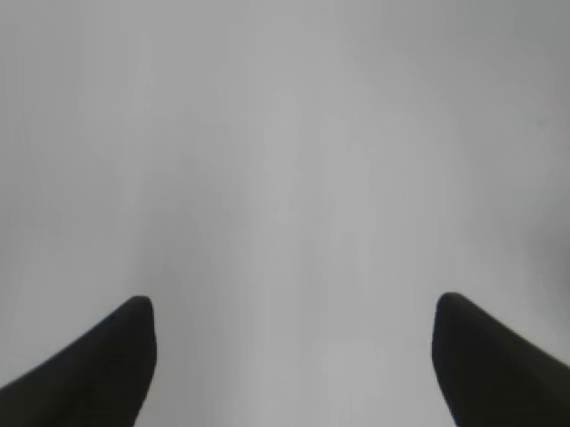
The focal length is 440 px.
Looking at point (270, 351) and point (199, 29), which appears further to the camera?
point (199, 29)

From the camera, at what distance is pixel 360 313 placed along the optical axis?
1.049ft

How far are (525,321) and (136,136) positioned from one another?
32.4cm

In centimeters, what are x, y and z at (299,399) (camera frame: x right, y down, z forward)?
(1.0, 14.0, 30.7)

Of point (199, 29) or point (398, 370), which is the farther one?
point (199, 29)

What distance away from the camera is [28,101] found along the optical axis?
1.147 ft

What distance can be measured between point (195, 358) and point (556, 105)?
1.130ft

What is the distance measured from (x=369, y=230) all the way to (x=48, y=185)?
0.806 ft

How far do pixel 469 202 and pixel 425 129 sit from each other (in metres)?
0.067

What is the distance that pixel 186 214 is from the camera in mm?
332

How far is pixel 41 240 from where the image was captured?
0.326 m

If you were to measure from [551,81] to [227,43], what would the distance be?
270 mm

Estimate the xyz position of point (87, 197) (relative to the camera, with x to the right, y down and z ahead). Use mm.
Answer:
(-149, -1, 333)

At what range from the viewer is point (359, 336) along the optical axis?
1.038 feet

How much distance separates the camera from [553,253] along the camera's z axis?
333mm

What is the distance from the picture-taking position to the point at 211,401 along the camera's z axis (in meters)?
0.305

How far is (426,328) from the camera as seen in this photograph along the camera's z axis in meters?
0.319

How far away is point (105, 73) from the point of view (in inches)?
14.02

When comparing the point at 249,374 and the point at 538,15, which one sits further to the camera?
the point at 538,15

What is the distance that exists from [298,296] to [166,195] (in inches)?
4.95

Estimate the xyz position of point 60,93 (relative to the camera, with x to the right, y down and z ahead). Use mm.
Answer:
(-179, -84, 351)
